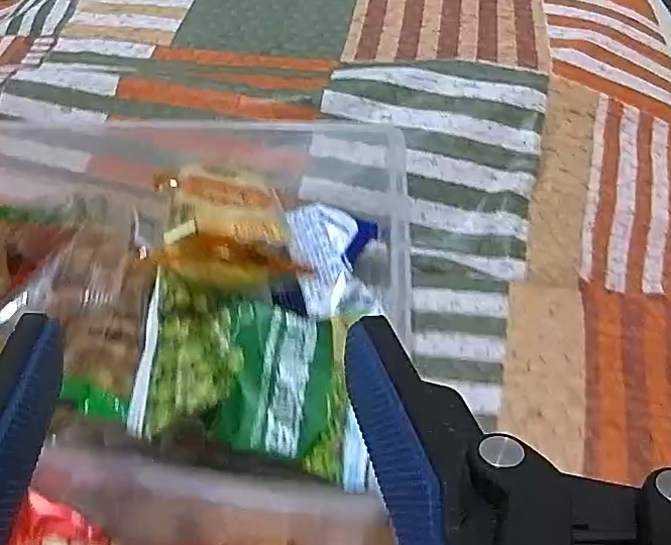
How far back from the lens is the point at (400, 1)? The camera is 37.0 centimeters from the point at (400, 1).
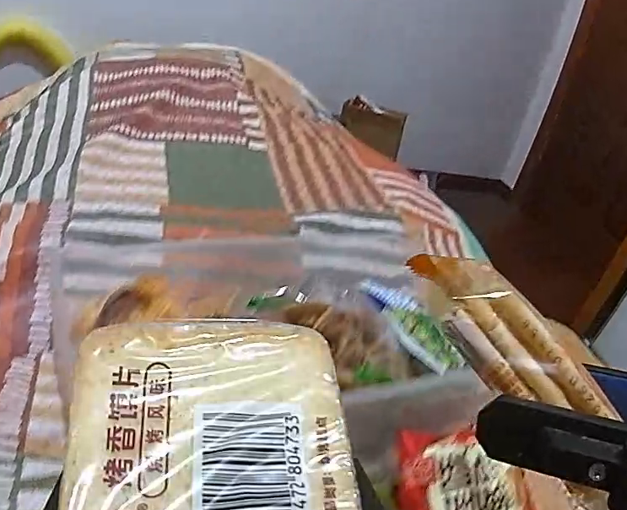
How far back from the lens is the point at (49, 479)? The camera is 21.2 centimeters from the point at (49, 479).
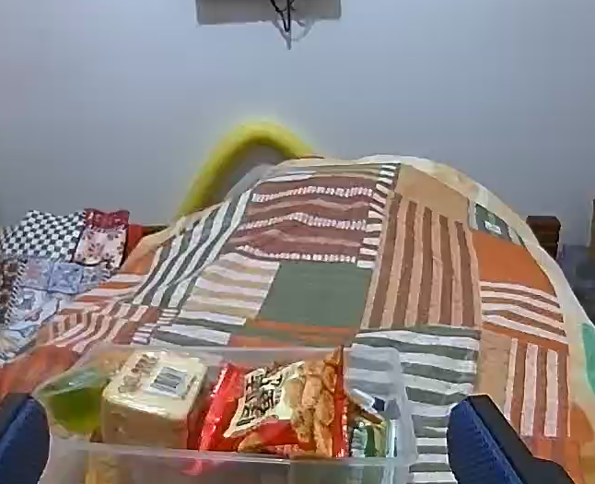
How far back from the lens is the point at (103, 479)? The camera is 31.7 centimeters from the point at (103, 479).
